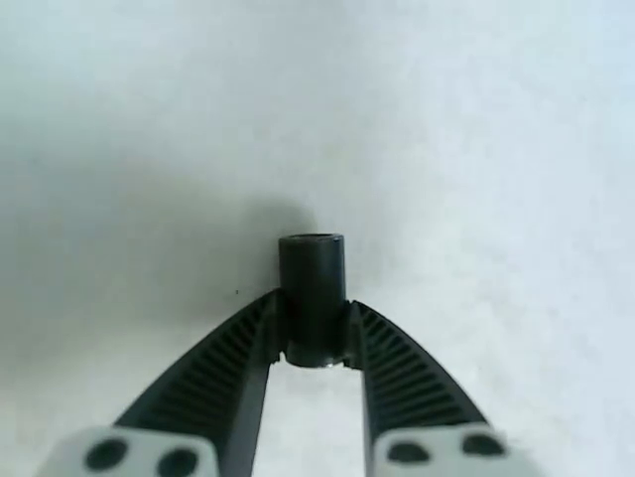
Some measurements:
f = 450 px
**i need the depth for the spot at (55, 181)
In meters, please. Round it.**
It's about 0.11 m away.

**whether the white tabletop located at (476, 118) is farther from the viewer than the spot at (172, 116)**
Yes

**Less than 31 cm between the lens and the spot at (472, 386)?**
Yes

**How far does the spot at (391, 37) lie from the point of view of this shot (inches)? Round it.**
It's about 6 in away.

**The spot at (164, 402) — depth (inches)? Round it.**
The spot at (164, 402) sits about 3 in away.

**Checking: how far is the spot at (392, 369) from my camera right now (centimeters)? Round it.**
Depth: 10 cm.

